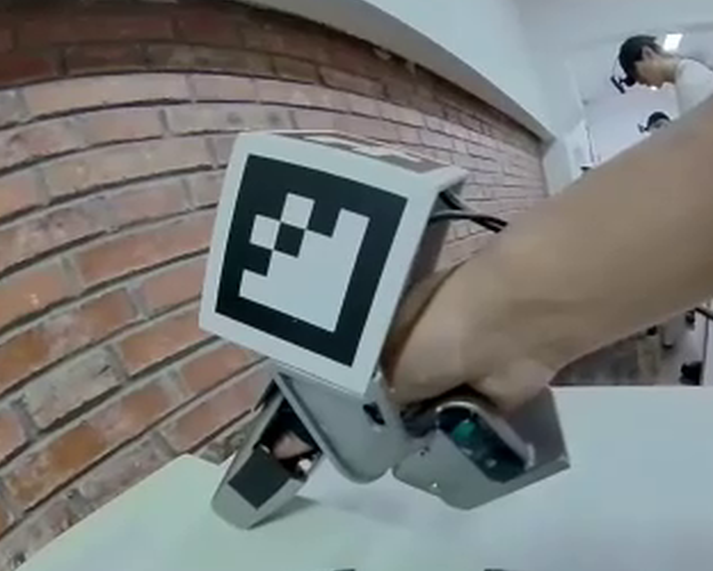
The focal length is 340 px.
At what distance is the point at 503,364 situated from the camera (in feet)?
0.399

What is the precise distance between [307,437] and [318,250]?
79 millimetres

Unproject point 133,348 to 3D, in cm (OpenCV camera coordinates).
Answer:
(-28.2, 6.2, 41.1)

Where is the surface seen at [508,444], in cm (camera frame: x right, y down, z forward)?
(6.4, 6.5, 12.5)

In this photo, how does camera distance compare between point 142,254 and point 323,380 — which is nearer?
point 323,380

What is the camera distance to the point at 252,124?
621 mm

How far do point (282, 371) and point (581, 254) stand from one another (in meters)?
0.105

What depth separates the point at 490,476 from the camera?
4.87 inches

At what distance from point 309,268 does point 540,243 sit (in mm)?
75

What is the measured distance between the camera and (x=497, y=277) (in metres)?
0.116

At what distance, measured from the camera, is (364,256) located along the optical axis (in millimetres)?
101

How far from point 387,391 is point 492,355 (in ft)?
0.145

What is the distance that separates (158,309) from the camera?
447 millimetres

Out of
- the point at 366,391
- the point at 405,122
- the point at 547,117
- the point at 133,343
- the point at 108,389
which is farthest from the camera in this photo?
the point at 547,117

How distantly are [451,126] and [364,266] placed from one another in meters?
1.326

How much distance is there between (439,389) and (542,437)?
5.7 cm

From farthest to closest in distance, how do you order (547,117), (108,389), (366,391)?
(547,117) > (108,389) > (366,391)

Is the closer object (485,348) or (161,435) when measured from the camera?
(485,348)

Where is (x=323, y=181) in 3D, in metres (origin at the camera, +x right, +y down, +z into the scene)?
(-0.010, -0.030, 0.104)

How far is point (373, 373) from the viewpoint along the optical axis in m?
0.104

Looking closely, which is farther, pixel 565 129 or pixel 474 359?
pixel 565 129

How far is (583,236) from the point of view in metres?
0.101

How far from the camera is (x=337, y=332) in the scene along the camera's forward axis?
0.105 metres
